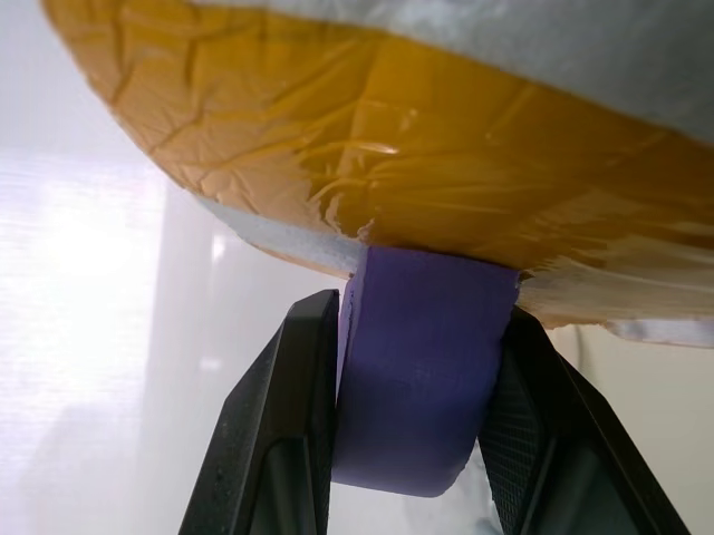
Prompt: how far away is point (394, 18) from the camera in this shot
Roughly is fine. Reply in plain English.
Response: Approximately 3 cm.

Prompt: Who is nearer to the camera, point (125, 342) or point (647, 284)? Reply in plain English.
Response: The closer one is point (647, 284).

Prompt: Work out how far point (515, 433) is from the camera's viewpoint. Roughly is fine. Reply in plain English.
Response: I'd estimate 7 cm.

Prompt: Point (28, 216) is less than 94 cm from camera, true? Write 1 for yes and 0 for no.
Response: 1

